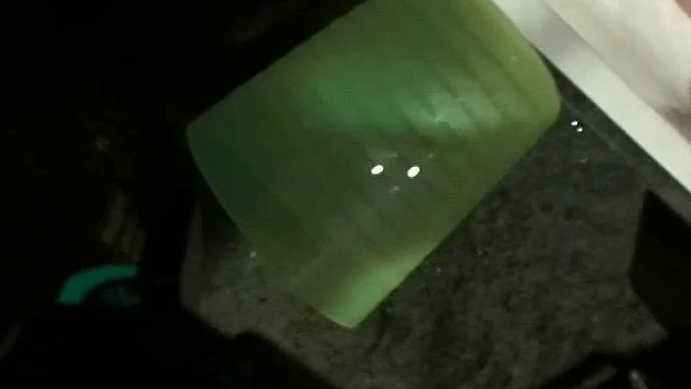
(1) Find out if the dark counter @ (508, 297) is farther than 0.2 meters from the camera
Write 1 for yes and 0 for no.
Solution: 1
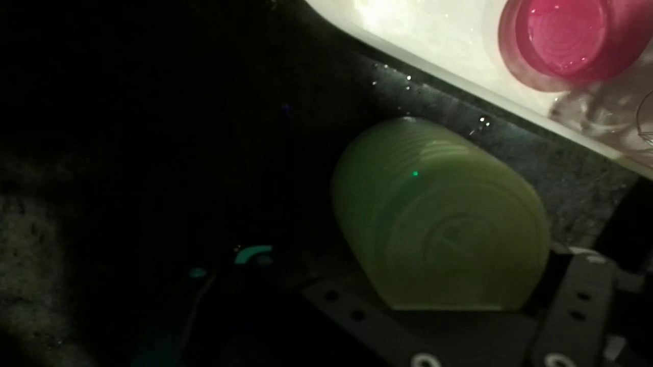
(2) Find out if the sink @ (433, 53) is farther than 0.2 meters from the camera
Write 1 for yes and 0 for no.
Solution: 1
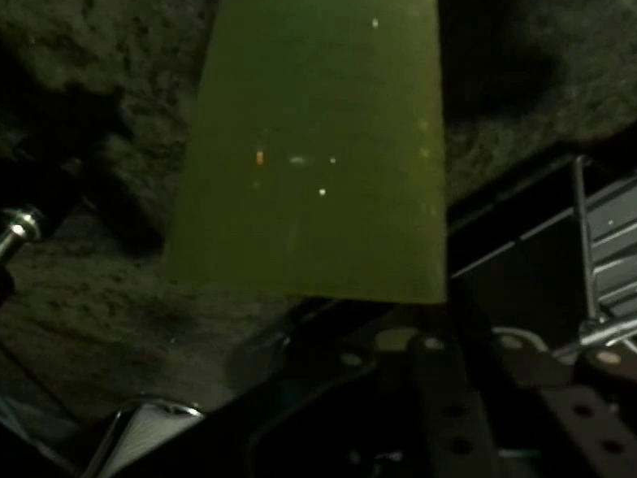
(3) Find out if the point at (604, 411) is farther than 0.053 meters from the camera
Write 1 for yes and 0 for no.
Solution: 1
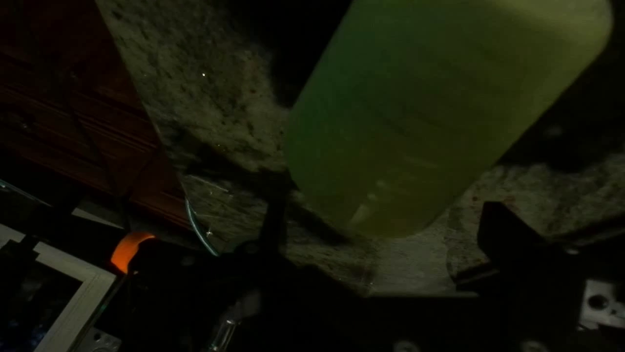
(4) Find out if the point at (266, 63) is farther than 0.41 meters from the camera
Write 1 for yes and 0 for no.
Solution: 0
